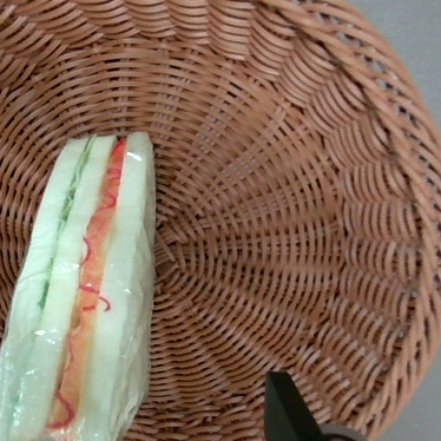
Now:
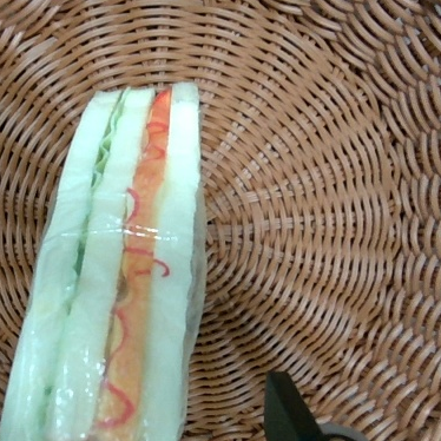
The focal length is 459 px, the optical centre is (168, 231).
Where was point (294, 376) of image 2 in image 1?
[254, 368]
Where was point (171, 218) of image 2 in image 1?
[116, 261]
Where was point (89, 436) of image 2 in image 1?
[40, 435]
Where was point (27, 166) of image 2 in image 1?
[21, 197]
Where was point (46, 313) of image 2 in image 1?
[17, 340]
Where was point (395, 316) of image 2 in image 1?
[339, 321]
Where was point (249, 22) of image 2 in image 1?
[198, 69]
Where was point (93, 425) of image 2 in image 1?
[44, 426]
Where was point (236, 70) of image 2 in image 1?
[188, 113]
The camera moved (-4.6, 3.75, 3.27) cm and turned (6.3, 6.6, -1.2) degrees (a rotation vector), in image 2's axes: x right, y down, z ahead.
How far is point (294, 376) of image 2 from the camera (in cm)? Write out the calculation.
In image 1: (254, 368)
Lens distortion: small
With the camera's turn undone = (254, 368) rotated by (-6.3, -6.6, 1.2) degrees = (199, 424)
Disparity in x = 199 - 294 = -95 px
Pixels from centre = 199 - 168 = 31 px
Depth = (focal length * move right - pixels from centre * move ahead) / disparity = (459 * (-4.6) - 31 * 3.27) / (-95) = (-2111.4 - 101.37) / (-95) = -2212.77 / (-95) = 23.3 cm
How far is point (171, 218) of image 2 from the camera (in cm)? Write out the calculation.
In image 1: (116, 261)
Lens distortion: small
With the camera's turn undone = (116, 261) rotated by (-6.3, -6.6, 1.2) degrees = (59, 312)
Disparity in x = 59 - 171 = -112 px
Pixels from centre = 59 - 168 = -109 px
Depth = (focal length * move right - pixels from centre * move ahead) / disparity = (459 * (-4.6) - (-109) * 3.27) / (-112) = (-2111.4 - (-356.43)) / (-112) = -1754.97 / (-112) = 15.7 cm
